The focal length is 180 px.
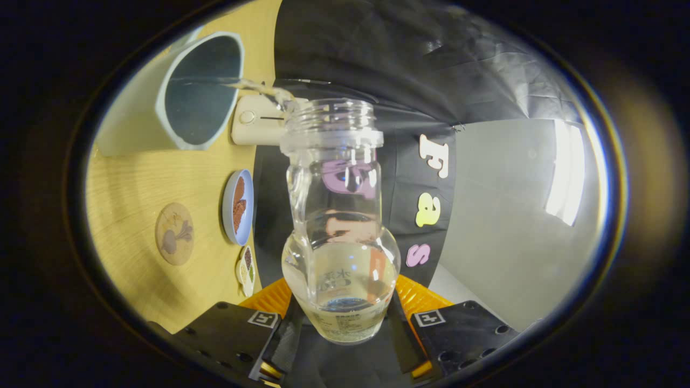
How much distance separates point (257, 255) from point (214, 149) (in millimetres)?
656

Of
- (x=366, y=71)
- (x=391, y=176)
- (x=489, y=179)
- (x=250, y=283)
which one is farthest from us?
(x=489, y=179)

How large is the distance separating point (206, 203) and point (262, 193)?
0.498 m

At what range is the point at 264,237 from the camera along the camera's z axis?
74.5 centimetres

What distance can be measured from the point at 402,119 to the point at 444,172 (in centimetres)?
58.1

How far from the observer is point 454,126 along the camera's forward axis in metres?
1.304

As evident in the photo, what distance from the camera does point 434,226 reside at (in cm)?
122.4

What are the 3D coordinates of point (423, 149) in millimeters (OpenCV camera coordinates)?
(529, -431, 1154)

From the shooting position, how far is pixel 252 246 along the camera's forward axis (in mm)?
604

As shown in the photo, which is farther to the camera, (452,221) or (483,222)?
(452,221)

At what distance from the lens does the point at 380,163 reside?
3.269 ft

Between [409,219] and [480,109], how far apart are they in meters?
1.067

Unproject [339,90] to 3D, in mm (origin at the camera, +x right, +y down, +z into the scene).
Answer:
(-60, -692, 789)

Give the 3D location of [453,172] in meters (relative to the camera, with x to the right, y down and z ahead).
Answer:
(0.879, -0.277, 1.316)

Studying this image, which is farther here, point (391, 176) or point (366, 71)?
point (391, 176)

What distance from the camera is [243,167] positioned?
47.4 centimetres

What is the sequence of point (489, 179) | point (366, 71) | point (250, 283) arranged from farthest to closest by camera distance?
point (489, 179) → point (366, 71) → point (250, 283)

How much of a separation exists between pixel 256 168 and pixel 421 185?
1.016 m

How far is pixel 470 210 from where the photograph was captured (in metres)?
1.459

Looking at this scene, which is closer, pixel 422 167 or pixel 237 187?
pixel 237 187

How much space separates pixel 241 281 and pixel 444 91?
1.315 meters

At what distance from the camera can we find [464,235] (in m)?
1.527

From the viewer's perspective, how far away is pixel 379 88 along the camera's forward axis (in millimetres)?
745
